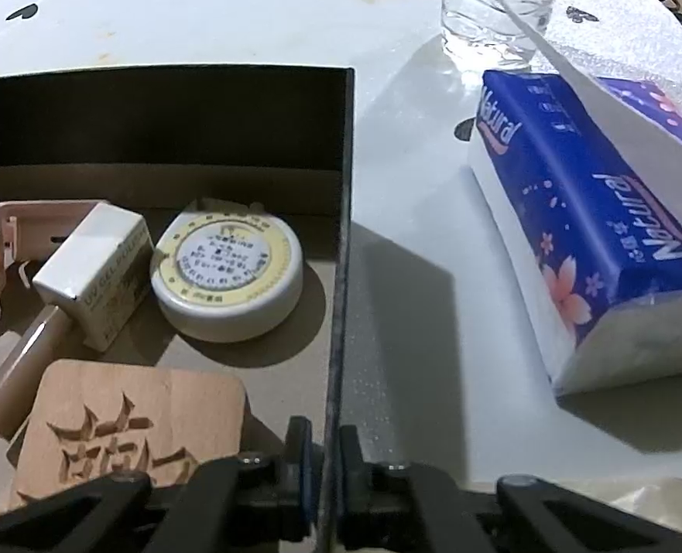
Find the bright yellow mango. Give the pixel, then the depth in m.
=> I can't find the bright yellow mango in this picture.
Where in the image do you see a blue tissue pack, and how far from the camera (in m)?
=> (630, 232), 0.152 metres
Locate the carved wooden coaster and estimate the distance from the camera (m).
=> (135, 425), 0.150 metres
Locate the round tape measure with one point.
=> (227, 274)
